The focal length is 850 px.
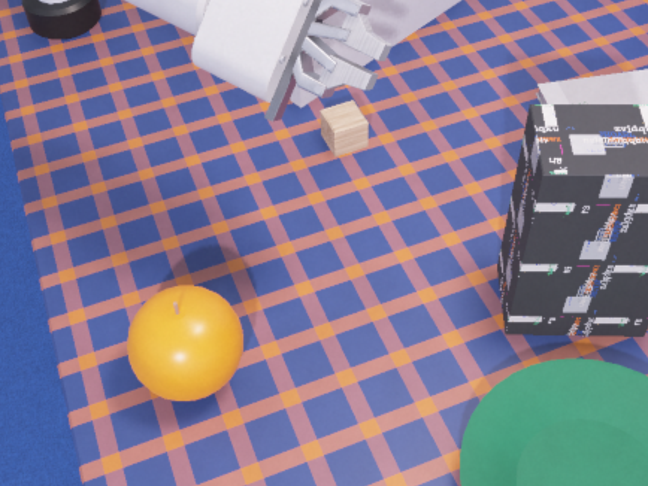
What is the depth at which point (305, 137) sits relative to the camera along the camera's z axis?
28.74 inches

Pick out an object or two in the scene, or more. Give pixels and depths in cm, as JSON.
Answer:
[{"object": "cube", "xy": [344, 128], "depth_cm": 69.3}, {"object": "box", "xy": [599, 216], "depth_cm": 49.8}]

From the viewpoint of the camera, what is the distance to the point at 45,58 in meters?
0.809

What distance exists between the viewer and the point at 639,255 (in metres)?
0.525

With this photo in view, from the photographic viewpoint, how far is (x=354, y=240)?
657 mm
